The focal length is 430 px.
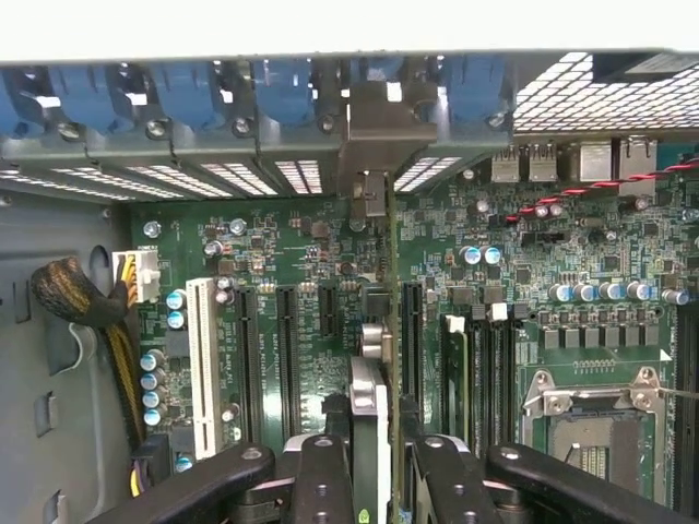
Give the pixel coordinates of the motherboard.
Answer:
[318, 273]

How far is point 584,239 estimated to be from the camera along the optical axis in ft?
0.71

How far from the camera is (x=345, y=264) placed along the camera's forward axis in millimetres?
211

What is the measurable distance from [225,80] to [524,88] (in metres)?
0.09

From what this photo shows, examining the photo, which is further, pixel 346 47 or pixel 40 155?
pixel 40 155

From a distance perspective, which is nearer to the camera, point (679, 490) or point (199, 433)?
point (199, 433)

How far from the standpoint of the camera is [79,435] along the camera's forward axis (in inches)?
6.84

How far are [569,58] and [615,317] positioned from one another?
0.16 metres

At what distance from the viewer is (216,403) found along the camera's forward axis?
208mm

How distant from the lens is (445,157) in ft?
0.39

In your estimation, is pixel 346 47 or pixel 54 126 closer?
pixel 346 47

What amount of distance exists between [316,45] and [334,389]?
7.13 inches

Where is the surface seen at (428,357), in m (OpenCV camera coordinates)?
(0.041, 0.046, 0.218)

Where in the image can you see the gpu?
(371, 404)

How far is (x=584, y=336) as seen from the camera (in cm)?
21.3

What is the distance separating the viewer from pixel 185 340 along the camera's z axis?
20.8cm

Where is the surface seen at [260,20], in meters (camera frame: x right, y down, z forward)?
(-0.013, -0.035, 0.061)

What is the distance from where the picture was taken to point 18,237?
0.14 metres

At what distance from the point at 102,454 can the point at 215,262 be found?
0.10m
